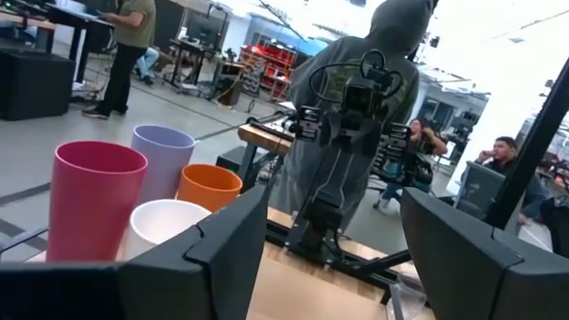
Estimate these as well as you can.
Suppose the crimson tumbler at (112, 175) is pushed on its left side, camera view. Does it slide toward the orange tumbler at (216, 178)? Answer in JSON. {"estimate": "yes"}
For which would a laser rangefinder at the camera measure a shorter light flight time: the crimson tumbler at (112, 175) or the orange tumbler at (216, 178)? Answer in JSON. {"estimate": "the crimson tumbler"}
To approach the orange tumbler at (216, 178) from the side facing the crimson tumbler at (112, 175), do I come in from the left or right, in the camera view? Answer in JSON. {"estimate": "left"}
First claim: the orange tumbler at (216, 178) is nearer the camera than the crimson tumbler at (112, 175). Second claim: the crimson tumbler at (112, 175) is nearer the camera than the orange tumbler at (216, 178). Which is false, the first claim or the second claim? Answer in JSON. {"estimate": "the first claim"}
